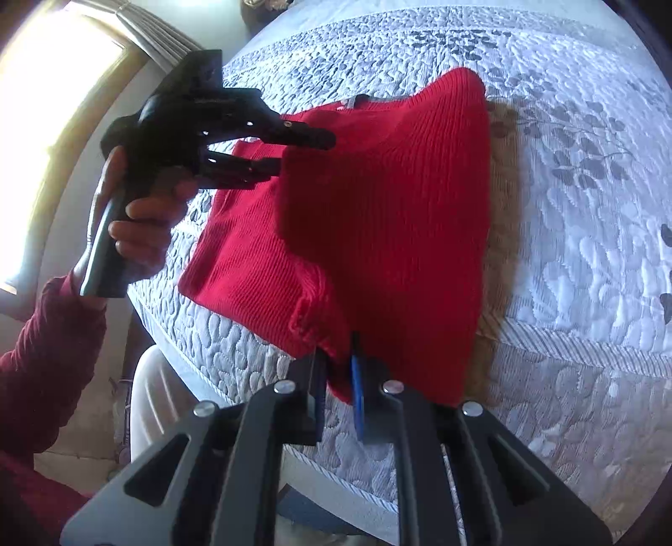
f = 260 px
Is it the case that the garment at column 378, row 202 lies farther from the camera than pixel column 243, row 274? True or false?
false
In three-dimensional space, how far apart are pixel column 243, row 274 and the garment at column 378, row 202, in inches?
about 5.6 inches
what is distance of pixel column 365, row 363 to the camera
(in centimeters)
about 9.3 centimeters
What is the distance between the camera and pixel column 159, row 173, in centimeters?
about 14.1 centimeters
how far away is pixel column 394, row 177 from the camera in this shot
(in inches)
about 6.3 inches
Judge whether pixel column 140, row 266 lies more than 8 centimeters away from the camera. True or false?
true
